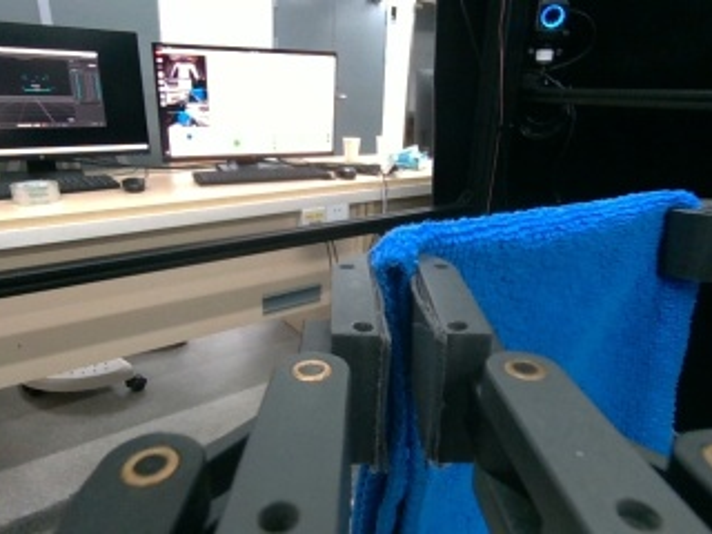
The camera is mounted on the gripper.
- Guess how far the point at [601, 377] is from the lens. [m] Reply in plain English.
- Judging by eye, the point at [601, 377] is 0.18m from the camera.
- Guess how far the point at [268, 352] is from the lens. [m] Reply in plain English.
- Judging by eye, the point at [268, 352] is 1.95m from the camera.
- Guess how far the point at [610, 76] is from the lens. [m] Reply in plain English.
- Judging by eye, the point at [610, 76] is 1.22m from the camera.
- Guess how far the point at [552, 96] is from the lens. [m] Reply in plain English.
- Judging by eye, the point at [552, 96] is 1.29m from the camera.
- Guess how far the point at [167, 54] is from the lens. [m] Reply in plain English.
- Judging by eye, the point at [167, 54] is 1.45m from the camera.
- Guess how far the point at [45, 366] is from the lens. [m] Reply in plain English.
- Judging by eye, the point at [45, 366] is 1.19m from the camera.
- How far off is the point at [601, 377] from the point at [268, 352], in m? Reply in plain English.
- Going straight from the point at [268, 352] to the point at [601, 377] covers 1.86m.
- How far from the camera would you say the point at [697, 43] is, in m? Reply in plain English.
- In camera coordinates, the point at [697, 43] has a depth of 1.05m.
